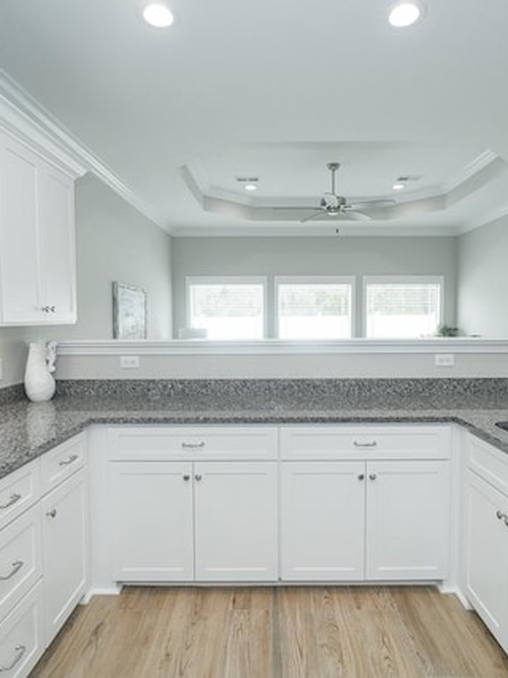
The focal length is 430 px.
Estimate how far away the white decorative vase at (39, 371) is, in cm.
243.6
